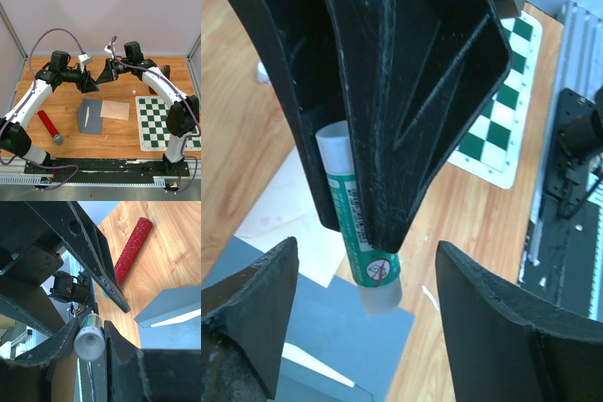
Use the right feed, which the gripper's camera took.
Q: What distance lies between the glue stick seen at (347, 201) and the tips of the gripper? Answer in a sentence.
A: The glue stick seen at (347, 201) lies roughly 3.6 cm from the fingertips.
